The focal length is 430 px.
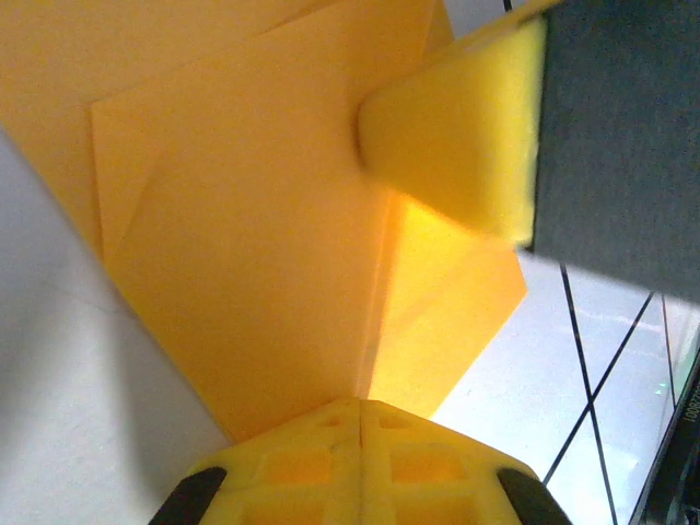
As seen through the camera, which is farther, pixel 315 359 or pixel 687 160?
pixel 315 359

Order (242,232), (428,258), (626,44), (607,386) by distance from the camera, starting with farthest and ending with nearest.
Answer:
(607,386) > (428,258) > (242,232) > (626,44)

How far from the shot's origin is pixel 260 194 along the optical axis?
0.260ft

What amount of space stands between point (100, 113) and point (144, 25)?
1.5cm

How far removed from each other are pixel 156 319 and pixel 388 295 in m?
0.052

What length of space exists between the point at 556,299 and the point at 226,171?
0.427 ft

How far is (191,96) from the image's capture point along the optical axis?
7.0cm

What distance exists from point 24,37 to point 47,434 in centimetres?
5.4

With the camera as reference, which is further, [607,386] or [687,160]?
[607,386]

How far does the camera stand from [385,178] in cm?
9.0

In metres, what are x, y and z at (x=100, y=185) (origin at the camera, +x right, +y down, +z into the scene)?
(-0.036, -0.012, 0.062)

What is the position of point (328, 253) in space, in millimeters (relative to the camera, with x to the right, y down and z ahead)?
(-4, -2, 90)

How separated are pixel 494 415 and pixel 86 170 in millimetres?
127

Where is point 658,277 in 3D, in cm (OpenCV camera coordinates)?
(5.0, 0.2, 6.9)

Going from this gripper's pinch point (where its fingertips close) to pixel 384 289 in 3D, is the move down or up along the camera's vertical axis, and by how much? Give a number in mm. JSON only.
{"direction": "up", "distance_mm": 29}

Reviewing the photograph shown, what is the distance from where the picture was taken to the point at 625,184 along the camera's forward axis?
6.3cm

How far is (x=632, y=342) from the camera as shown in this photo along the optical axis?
0.214m

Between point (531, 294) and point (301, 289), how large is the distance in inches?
3.62

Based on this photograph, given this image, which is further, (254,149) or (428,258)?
(428,258)

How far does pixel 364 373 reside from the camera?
0.324 feet

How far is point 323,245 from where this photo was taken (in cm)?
8.9

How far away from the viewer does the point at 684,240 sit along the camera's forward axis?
6.5 centimetres

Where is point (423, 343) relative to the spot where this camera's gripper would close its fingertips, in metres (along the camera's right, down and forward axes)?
(0.018, -0.014, 0.017)

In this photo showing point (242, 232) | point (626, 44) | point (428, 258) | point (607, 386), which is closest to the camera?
point (626, 44)

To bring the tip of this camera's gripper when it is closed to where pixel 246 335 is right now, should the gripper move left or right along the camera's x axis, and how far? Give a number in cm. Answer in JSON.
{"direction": "left", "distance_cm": 2.0}

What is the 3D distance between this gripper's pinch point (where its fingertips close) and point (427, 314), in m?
0.033

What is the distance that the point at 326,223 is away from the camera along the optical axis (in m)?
0.089
